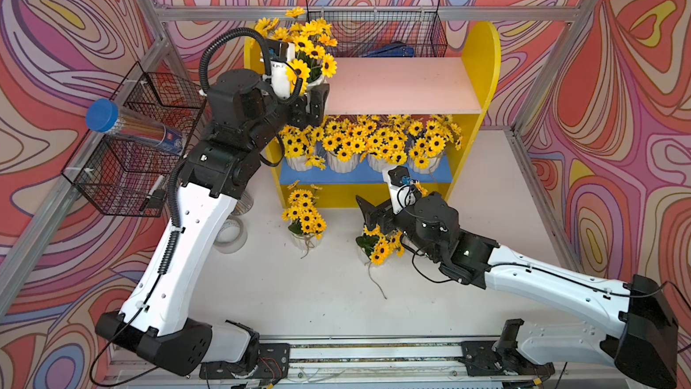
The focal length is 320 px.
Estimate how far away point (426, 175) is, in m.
0.911
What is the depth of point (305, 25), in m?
0.543
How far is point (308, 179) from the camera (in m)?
0.915
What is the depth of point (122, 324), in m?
0.377
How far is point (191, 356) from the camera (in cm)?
42.8
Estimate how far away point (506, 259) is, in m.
0.524
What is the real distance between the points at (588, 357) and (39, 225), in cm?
94.0
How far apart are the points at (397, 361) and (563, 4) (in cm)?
104.6
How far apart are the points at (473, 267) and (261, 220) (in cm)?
65.5
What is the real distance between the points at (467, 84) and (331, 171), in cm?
42.1
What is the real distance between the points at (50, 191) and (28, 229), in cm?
7.9
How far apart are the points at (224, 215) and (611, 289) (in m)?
0.534
